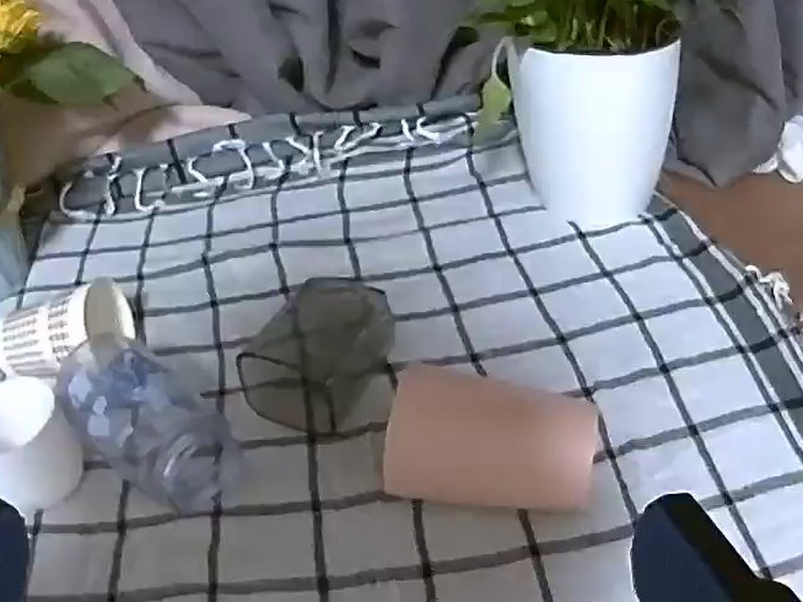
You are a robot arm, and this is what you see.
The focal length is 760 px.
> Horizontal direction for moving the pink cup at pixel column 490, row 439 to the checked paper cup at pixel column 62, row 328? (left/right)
Left.
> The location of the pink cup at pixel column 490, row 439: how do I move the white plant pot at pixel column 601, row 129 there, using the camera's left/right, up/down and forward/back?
0.121 m left, 0.192 m down, 0.161 m back.
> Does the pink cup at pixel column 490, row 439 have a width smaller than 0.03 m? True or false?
False.
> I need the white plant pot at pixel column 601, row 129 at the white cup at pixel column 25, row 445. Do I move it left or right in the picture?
Left.
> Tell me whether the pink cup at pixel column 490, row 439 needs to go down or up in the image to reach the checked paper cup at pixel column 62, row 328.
Up.
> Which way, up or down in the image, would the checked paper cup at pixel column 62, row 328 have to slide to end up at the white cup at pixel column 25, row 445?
Down.
